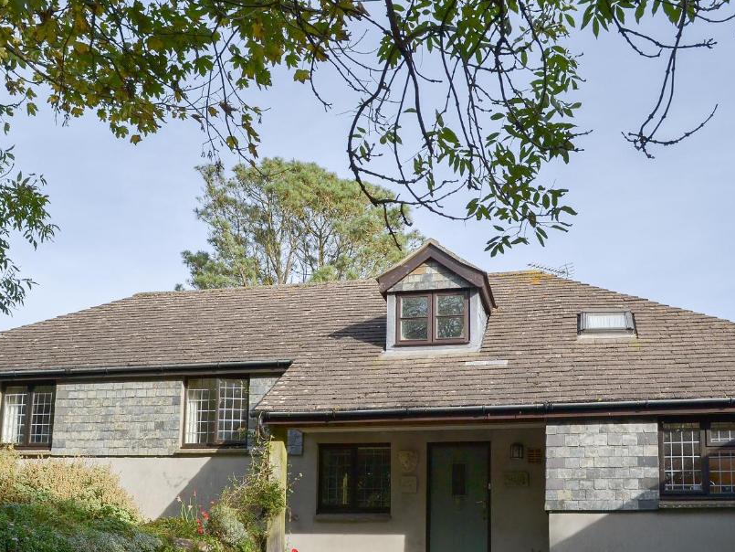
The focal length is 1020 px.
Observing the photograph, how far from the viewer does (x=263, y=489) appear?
16.3 meters

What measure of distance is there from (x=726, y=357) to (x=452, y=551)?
5.46 metres

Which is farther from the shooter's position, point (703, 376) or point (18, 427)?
point (18, 427)

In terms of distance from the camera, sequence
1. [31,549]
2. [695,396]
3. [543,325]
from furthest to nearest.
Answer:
[543,325] > [695,396] > [31,549]

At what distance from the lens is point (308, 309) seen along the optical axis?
2150 centimetres

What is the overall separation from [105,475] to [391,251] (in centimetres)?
1495

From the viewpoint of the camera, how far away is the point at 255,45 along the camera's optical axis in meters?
7.11

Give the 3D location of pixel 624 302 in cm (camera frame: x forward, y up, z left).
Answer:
(1883, -50, -471)

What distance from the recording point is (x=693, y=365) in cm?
1617

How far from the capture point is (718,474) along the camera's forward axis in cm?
1498

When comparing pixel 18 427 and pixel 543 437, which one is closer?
pixel 543 437

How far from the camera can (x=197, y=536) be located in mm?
15836

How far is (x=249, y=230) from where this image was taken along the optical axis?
32.7 meters

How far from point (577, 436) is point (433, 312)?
3935 mm

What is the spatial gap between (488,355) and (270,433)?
3.97m

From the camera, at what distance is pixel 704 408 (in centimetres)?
1491

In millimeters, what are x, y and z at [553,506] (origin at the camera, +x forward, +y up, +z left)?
(15210, -3442, -2778)

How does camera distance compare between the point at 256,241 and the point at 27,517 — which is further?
the point at 256,241

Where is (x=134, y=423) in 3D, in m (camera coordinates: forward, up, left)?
(19.57, -2.87, 4.53)

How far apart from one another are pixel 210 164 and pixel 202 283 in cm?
389

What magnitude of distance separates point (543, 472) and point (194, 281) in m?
18.5

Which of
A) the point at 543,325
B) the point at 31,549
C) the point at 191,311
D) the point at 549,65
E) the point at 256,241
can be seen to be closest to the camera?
the point at 549,65

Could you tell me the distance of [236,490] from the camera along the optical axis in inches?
673
